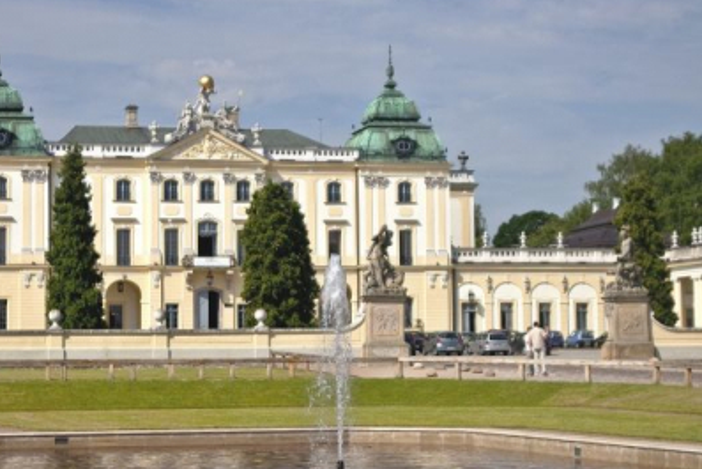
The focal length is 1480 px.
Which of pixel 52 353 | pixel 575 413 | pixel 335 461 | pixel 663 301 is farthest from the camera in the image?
pixel 663 301

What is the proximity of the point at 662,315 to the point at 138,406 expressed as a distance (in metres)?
43.5

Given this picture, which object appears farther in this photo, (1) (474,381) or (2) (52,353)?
(2) (52,353)

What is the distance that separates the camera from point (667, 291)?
77947mm

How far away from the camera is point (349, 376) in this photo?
46710 millimetres

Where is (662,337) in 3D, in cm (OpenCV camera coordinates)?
(1135, 374, 5488)

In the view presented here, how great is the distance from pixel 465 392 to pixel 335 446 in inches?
574

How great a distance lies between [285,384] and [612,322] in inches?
499

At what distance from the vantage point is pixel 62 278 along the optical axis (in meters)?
76.6

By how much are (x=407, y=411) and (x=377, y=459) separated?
10.9 meters

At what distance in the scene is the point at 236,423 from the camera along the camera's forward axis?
107ft

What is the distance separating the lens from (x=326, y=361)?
5058 cm

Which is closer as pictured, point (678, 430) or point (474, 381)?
point (678, 430)

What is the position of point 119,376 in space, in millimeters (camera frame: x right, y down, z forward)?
(-7076, 4326, 45019)

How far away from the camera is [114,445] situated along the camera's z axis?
28.1 metres

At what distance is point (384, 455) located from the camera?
26.8 metres

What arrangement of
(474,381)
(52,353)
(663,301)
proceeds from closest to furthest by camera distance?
1. (474,381)
2. (52,353)
3. (663,301)

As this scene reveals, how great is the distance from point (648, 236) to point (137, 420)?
5097cm

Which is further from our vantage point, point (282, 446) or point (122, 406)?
point (122, 406)

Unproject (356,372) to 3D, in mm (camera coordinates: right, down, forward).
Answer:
(163, 4452, 47974)

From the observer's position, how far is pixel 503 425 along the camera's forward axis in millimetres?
31110

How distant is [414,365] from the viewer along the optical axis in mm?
48604

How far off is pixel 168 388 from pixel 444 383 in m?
8.16
